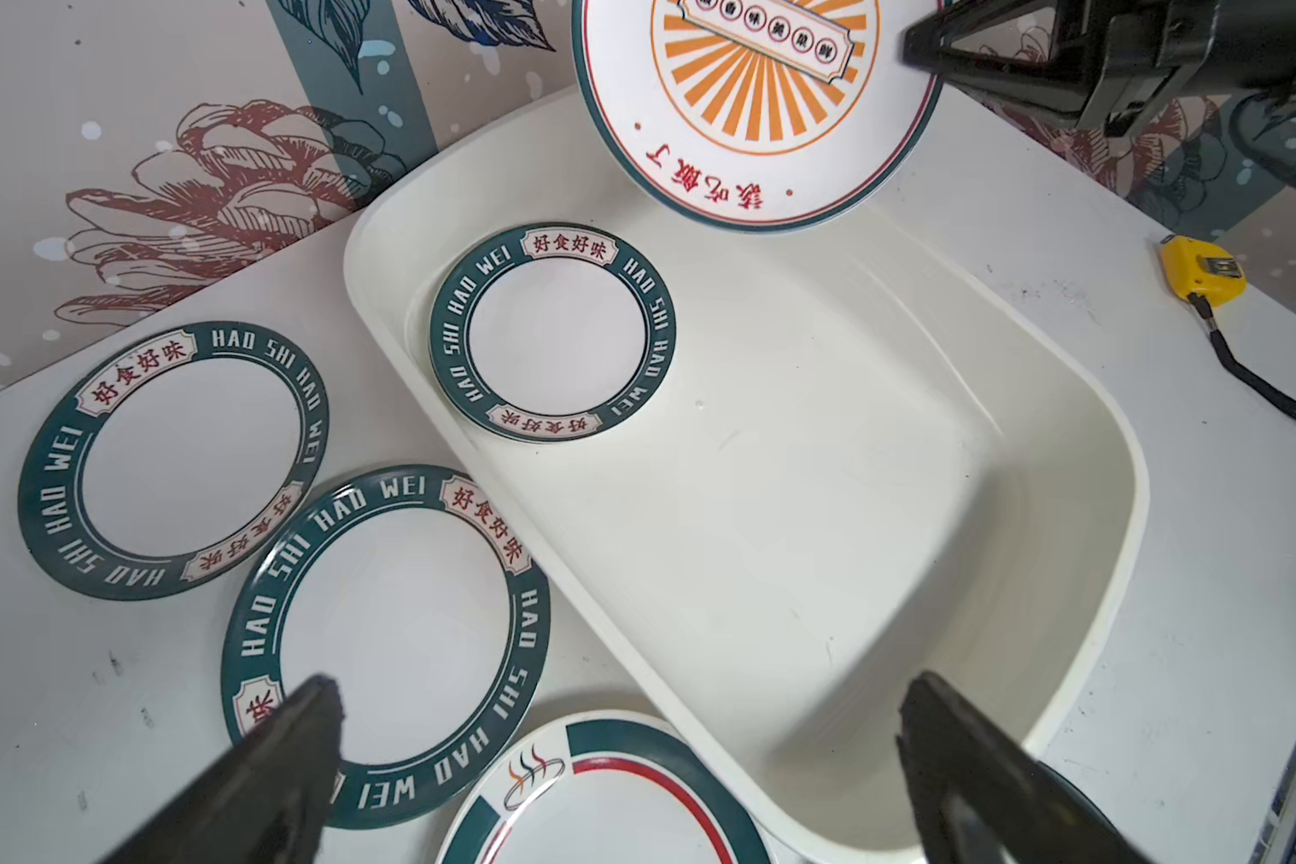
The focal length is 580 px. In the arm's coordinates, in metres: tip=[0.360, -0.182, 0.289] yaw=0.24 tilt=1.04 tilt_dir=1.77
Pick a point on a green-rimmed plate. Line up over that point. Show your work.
Green-rimmed plate: at (393, 598)
Spot straight below the gripper: (589, 744)
Error right in the image ≈ -0.120 m
Error up in the image ≈ 0.072 m
Image right, in the arm's axes = (cos(yaw), sin(yaw)) = (cos(0.24), sin(0.24)) = (0.971, 0.238)
Image up, in the arm's axes = (-sin(yaw), cos(yaw)) = (-0.238, 0.971)
Move = error right * image right + error up * image up = -0.120 * (0.971, 0.238) + 0.072 * (-0.238, 0.971) = (-0.134, 0.041) m
Target = tip + move = (0.360, -0.182) + (-0.134, 0.041) = (0.226, -0.141) m
Length of the move = sqrt((-0.134)^2 + 0.041^2) = 0.140 m
Lined up already (within 0.02 m)? 0.140 >= 0.02, so no
